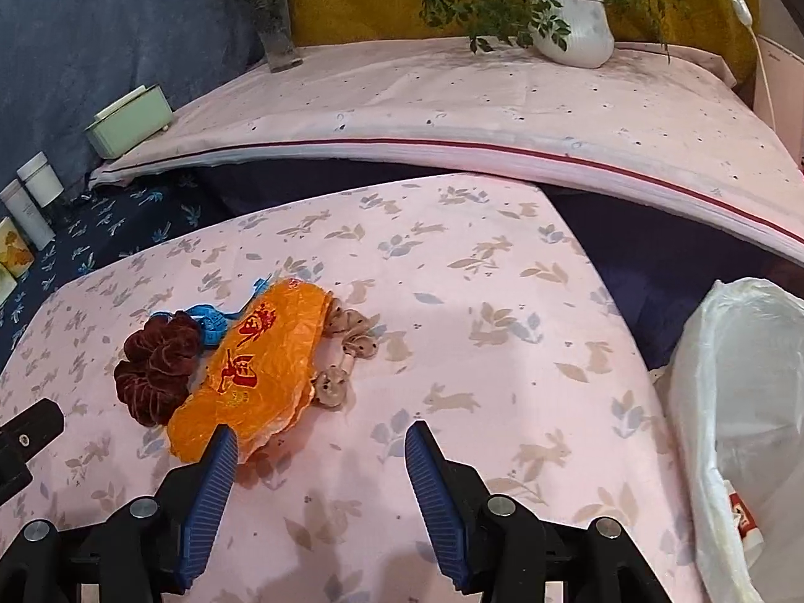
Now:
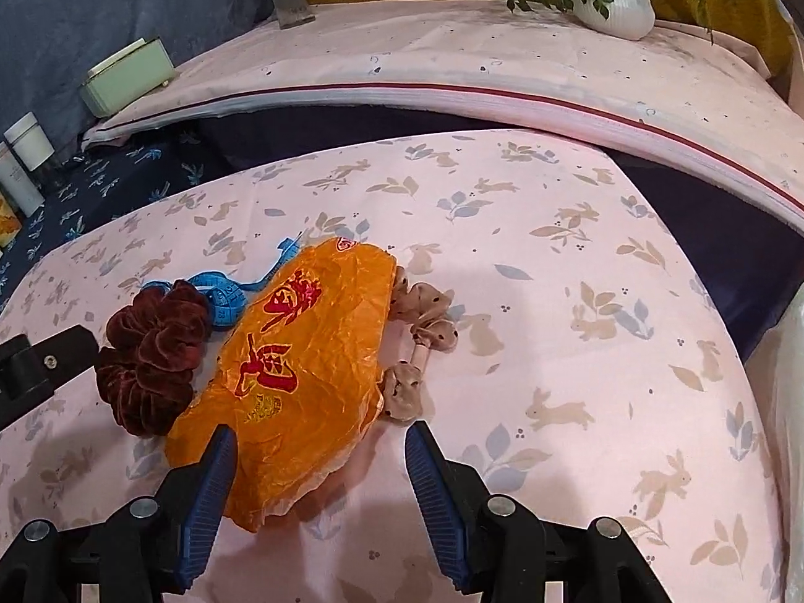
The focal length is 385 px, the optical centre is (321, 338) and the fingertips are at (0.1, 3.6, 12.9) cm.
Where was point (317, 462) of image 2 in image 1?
[265, 428]
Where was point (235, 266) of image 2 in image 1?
[222, 300]
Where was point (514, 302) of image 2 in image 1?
[425, 320]
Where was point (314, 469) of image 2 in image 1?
[263, 433]
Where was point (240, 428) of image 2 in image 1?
[219, 413]
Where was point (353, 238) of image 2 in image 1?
[305, 278]
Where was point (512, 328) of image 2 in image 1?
[420, 340]
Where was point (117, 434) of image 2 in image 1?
[130, 425]
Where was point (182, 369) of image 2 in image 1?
[180, 374]
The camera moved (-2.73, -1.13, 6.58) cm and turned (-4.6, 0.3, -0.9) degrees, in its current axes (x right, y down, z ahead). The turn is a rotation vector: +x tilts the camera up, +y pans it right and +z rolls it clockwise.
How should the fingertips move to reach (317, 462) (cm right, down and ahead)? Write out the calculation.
Match in image 1: (265, 428)
Lens distortion: small
Corrected for the turn = (265, 428) rotated by (4.6, -0.3, 0.9) degrees = (263, 395)
Parallax in y = 395 - 462 = -67 px
Pixels from centre = 395 - 338 = 57 px
Depth = (focal length * move down - pixels from centre * move ahead) / parallax = (385 * (-1.13) - 57 * 6.58) / (-67) = (-435.05 - 375.06) / (-67) = -810.11 / (-67) = 12.1 cm
Right of the camera = (x - centre x) * depth / focal length = (317 - 321) * 12.1 / 385 = -0.1 cm
Down from the camera = (y - centre y) * depth / focal length = (462 - 338) * 12.1 / 385 = 3.9 cm
Offset = (right, down, depth) - fingertips = (-0.1, 3.9, 12.1) - (0.1, 3.6, 12.9) = (-0.2, 0.3, -0.8) cm
Would closing now pinch that exact spot? yes
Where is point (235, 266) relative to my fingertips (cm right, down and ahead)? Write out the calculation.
Match in image 1: (222, 300)
Lens distortion: too large to triangulate
Depth by eye: about 23.7 cm
Right of the camera: about -5.4 cm
Down from the camera: about -4.6 cm
Offset = (right, down, depth) - fingertips = (-5.4, -4.6, 23.7) - (0.1, 3.6, 12.9) = (-5.5, -8.2, 10.8) cm
Would closing now pinch that exact spot? no
